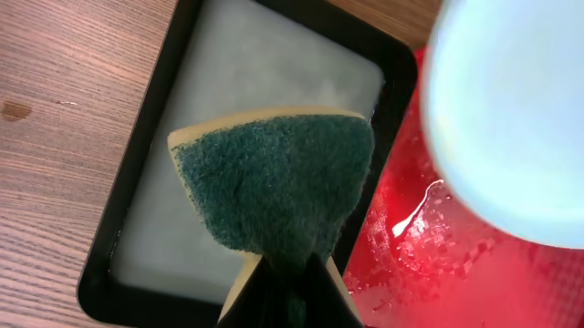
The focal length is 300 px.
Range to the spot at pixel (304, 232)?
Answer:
8.3 cm.
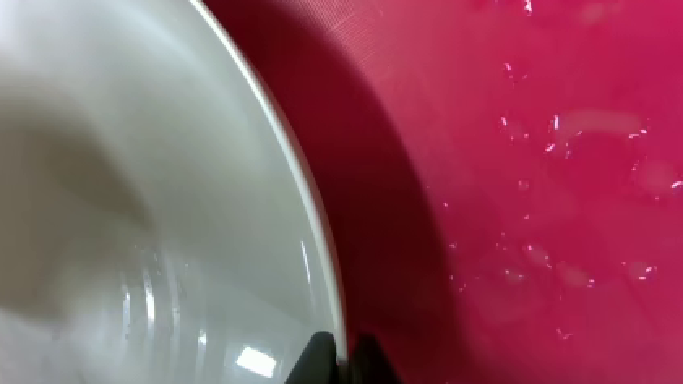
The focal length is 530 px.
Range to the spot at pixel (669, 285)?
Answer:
8.6 cm.
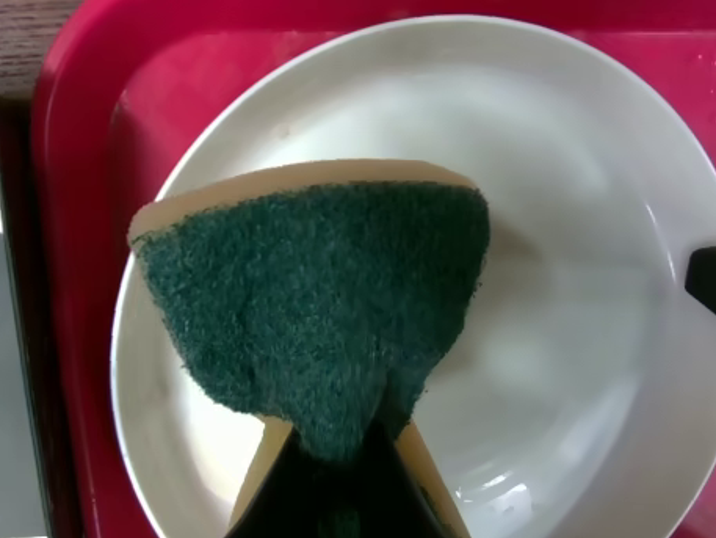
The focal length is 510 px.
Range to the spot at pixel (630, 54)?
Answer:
16.2 cm.
